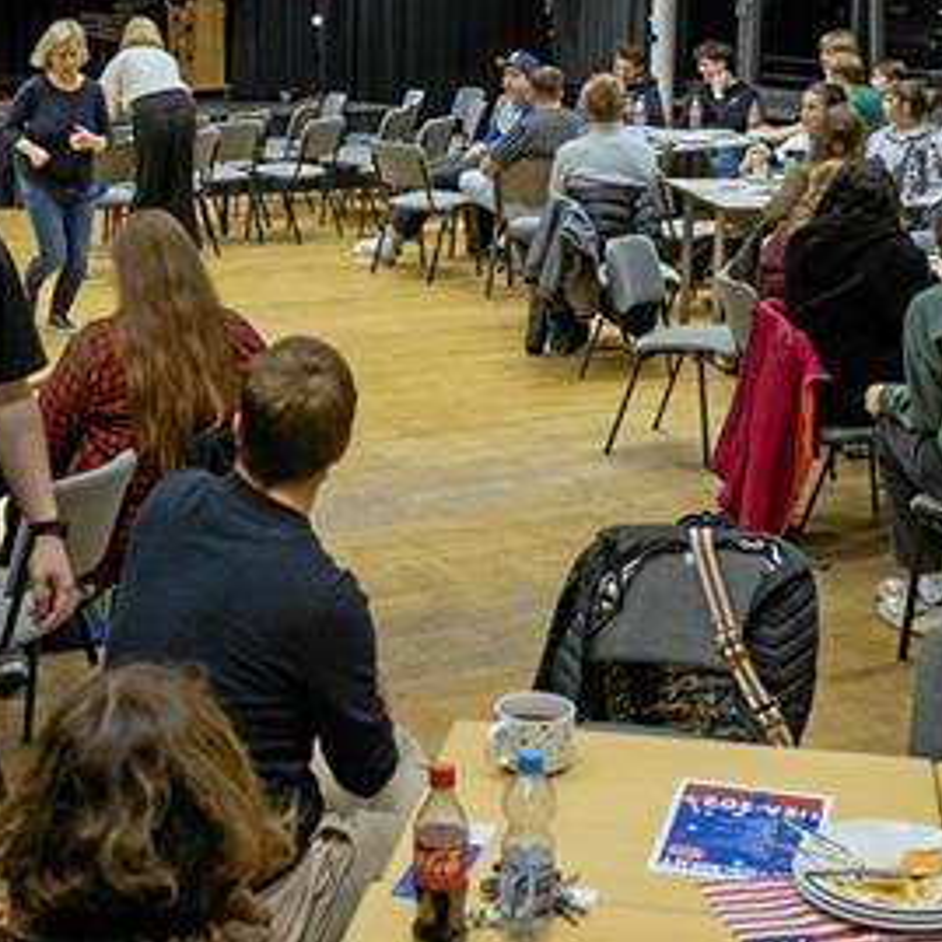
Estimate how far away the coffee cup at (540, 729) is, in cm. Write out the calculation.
Endpoints: (489, 731), (577, 731)
Physical size ≈ 12.2 cm
Size in the image = 577 - 489 = 88 px
Focal length ≈ 2050 px
Depth = focal length · physical size / size in the image = 2050 · 12.2 / 88 = 284.2 cm
